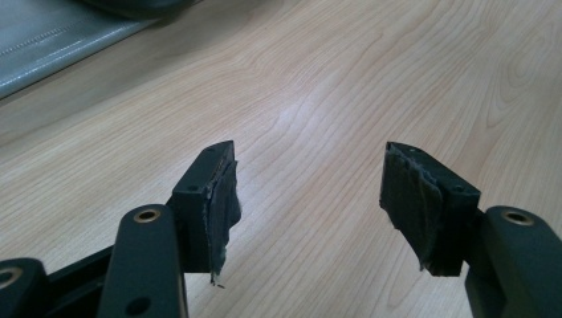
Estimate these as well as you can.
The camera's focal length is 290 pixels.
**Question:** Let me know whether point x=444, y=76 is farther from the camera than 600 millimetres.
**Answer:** No

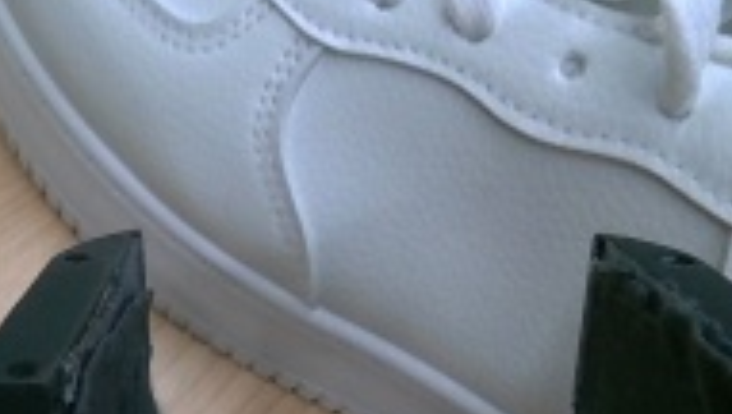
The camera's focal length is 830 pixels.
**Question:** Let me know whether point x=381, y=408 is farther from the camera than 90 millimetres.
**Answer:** Yes

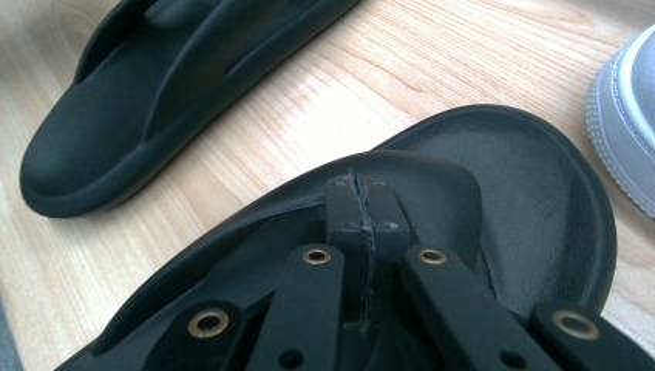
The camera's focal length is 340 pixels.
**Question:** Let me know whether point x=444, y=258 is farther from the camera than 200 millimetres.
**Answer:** No

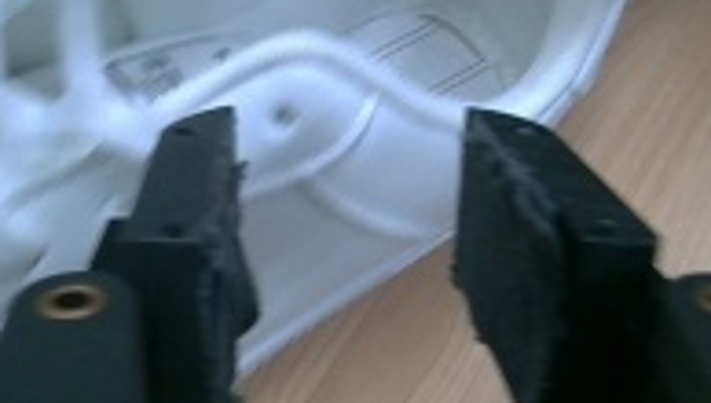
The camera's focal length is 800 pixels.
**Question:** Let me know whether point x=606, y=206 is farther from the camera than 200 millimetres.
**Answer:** No

